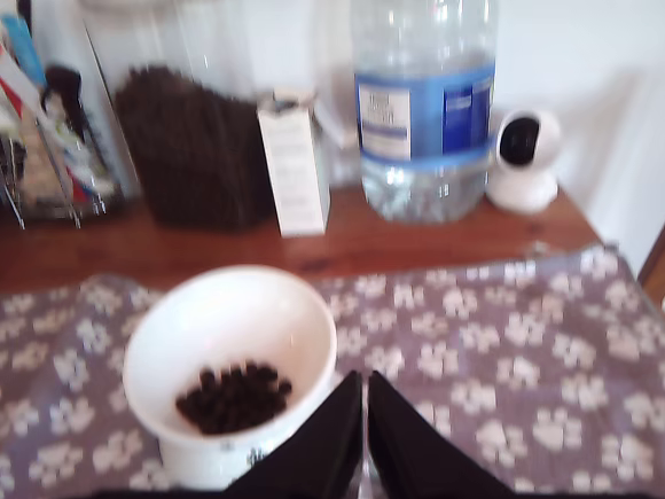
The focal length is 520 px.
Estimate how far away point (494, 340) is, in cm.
41.6
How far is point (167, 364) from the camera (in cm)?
33.6
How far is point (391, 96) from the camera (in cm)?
52.5
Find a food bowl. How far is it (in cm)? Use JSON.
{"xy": [297, 327], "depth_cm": 35.3}
